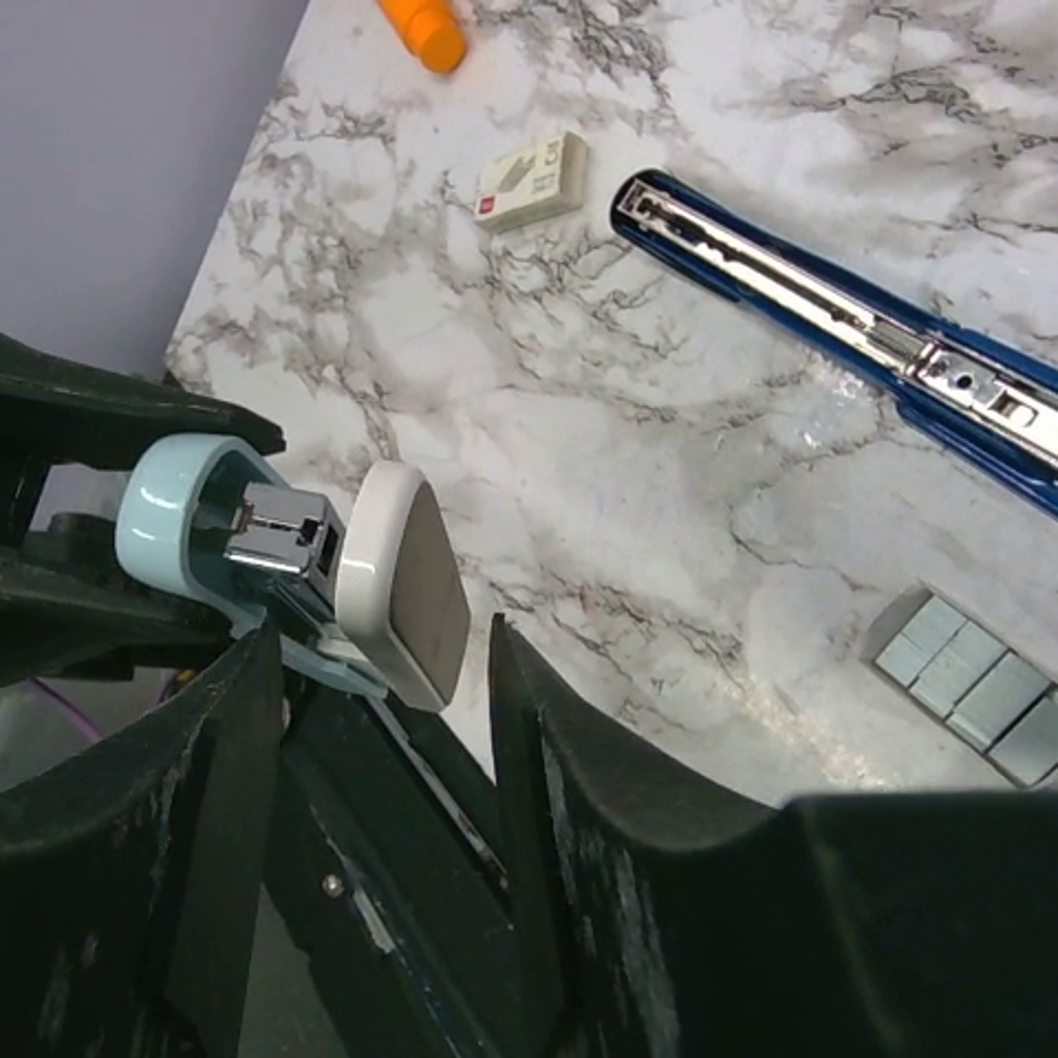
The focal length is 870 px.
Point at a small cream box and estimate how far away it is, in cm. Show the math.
Position in the image: (530, 181)
Edges: (474, 205), (584, 165)
Size in the image = sqrt((584 - 474)^2 + (205 - 165)^2) = 117 px
Physical size ≈ 5.7 cm
Distance from the camera = focal length * physical size / size in the image = 870 * 5.7 / 117 = 42.4 cm
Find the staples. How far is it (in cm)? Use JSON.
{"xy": [990, 671], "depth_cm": 23.8}
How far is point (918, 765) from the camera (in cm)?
25.8
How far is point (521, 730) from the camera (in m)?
0.104
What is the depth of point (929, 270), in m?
0.278
